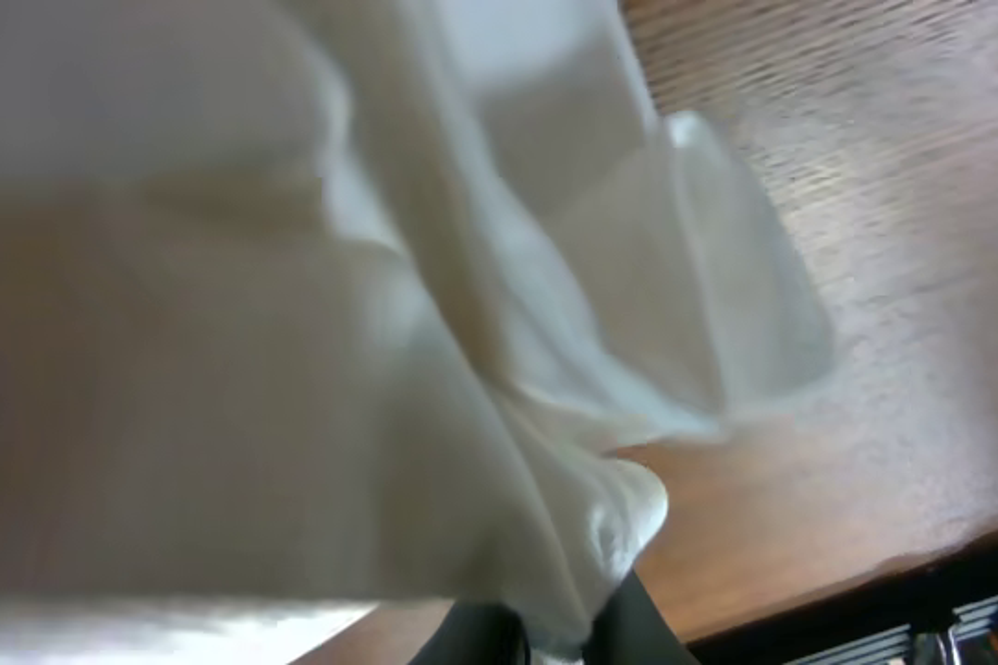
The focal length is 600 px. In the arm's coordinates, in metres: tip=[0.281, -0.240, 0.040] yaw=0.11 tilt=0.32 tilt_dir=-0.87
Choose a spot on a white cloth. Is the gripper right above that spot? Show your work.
White cloth: pixel (370, 270)
Where the gripper would land: (520, 364)
Error right in the image ≈ -0.027 m
Error up in the image ≈ 0.024 m
Image right, in the arm's axes = (cos(yaw), sin(yaw)) = (cos(0.11), sin(0.11)) = (0.994, 0.110)
Image up, in the arm's axes = (-sin(yaw), cos(yaw)) = (-0.110, 0.994)
Move = error right · image right + error up · image up = -0.027 · (0.994, 0.110) + 0.024 · (-0.110, 0.994) = (-0.029, 0.021) m
Goal = tip + move = (0.281, -0.240) + (-0.029, 0.021) = (0.252, -0.219) m
Length of the move = √((-0.029)² + 0.021²) = 0.036 m
Lined up (within 0.02 m)? 0.036 ≥ 0.02, so no
